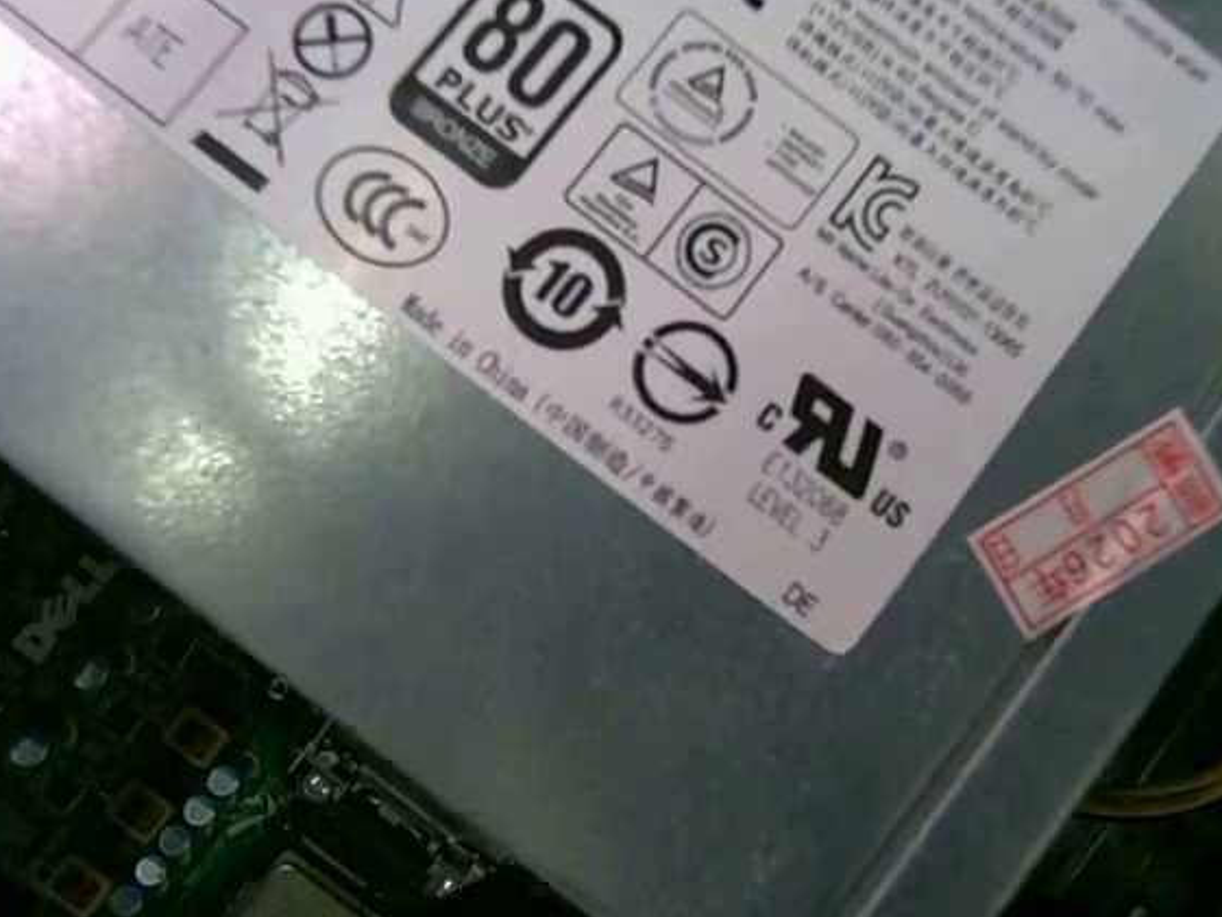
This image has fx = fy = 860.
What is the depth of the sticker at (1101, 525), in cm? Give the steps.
Real size ≈ 1.5 cm
Opposite edges: (999, 589), (1210, 459)
Size in the image = √((1210 − 999)² + (589 − 459)²) = 248 px
Distance from the camera = focal length × real size / size in the image = 860 × 1.5 / 248 = 5.2 cm
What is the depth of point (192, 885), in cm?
17.8
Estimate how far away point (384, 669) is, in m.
0.047
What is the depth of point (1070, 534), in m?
0.050
